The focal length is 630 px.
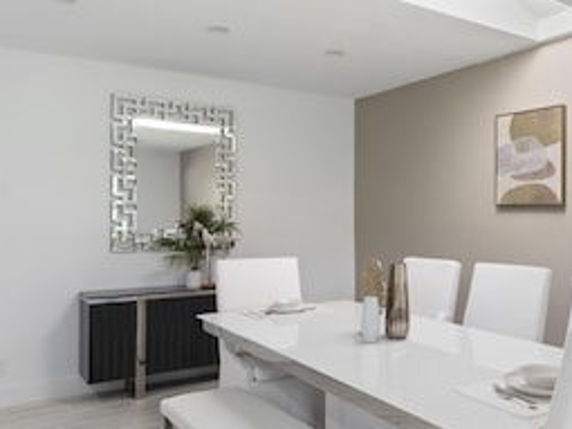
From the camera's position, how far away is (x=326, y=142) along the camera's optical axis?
18.2ft

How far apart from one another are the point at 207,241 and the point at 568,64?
9.22 feet

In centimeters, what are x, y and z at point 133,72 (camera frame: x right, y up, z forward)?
(-102, 101, 484)

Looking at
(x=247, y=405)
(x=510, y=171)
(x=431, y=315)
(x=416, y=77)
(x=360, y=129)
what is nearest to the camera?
(x=247, y=405)

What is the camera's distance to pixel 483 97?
4159 millimetres

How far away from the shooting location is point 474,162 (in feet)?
13.9

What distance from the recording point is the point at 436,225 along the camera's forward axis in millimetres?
4582

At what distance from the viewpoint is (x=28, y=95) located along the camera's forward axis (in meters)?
4.57

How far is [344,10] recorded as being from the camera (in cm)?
335

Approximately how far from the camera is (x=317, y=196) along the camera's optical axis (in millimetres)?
5502

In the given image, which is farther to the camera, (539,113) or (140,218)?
(140,218)

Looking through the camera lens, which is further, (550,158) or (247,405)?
(550,158)

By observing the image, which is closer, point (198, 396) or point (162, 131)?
point (198, 396)

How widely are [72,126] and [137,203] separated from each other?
26.0 inches

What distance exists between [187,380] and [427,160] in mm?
2413

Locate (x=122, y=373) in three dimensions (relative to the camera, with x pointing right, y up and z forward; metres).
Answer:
(-1.01, -1.05, 4.43)

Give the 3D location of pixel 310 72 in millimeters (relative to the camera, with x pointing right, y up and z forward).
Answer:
(224, 1058, 4776)

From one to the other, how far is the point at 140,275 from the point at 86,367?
793 millimetres

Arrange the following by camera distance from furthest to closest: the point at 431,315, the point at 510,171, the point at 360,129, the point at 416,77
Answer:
1. the point at 360,129
2. the point at 416,77
3. the point at 510,171
4. the point at 431,315

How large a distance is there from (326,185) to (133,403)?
2.30 meters

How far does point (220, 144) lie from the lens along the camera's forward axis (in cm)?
513

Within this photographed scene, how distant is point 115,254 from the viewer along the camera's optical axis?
4.84m

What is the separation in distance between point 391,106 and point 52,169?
8.20ft
